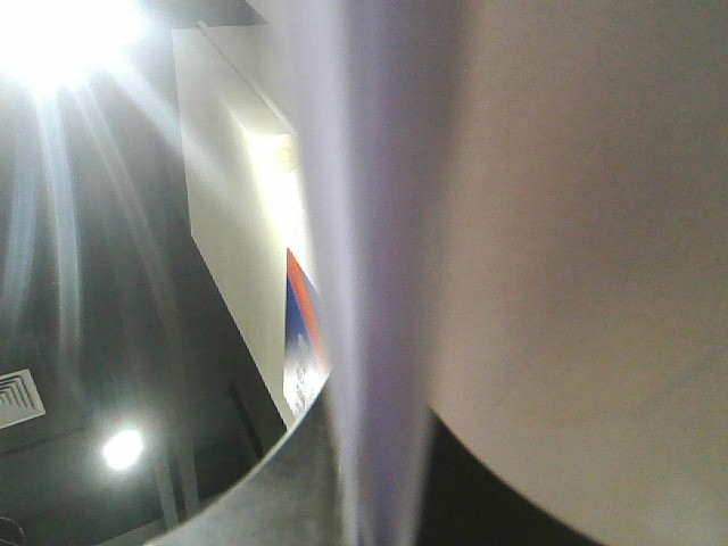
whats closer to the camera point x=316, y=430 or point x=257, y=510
Should be point x=257, y=510.
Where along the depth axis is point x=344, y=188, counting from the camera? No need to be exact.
The camera is 268 millimetres from point x=344, y=188.
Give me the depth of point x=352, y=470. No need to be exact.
Approximately 75 millimetres.
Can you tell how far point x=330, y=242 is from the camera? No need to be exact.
Estimated at 374 millimetres.
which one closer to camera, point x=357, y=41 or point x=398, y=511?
Should be point x=398, y=511.
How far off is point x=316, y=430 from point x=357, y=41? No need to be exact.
150 millimetres or so.
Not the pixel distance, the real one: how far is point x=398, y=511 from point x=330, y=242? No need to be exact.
Roughly 311 millimetres in a straight line.
